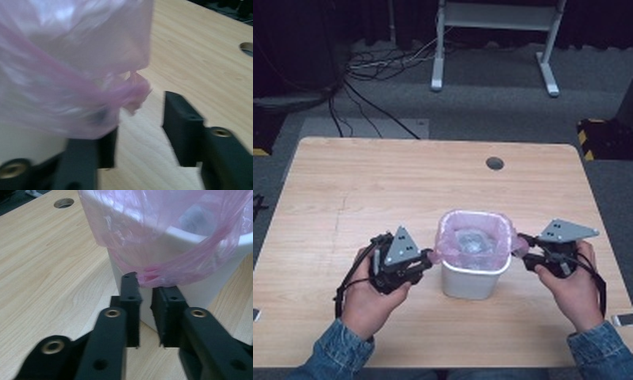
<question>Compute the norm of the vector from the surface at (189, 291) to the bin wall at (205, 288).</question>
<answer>0.5 in</answer>
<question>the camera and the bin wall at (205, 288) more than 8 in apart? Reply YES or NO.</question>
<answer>NO</answer>
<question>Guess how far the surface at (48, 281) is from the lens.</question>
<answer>10.7 in</answer>
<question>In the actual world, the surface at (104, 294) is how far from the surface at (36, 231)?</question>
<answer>8.8 in</answer>
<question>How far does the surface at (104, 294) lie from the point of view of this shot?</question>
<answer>9.8 in</answer>
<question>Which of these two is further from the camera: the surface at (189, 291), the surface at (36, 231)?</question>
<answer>The surface at (36, 231)</answer>
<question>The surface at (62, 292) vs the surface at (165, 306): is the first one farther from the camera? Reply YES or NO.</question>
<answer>YES</answer>
